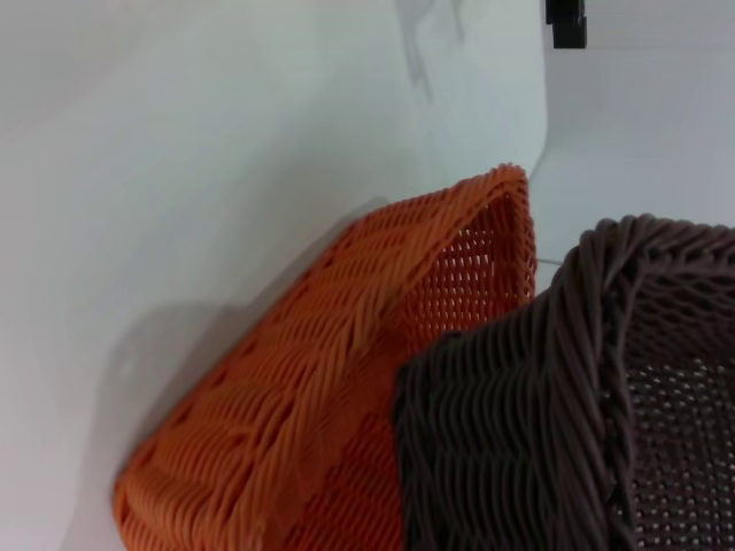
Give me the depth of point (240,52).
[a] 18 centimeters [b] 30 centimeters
b

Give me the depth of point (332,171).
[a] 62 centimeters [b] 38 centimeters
b

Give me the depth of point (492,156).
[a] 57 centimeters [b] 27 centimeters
a

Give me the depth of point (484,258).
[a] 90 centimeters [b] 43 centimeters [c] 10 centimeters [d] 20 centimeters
b

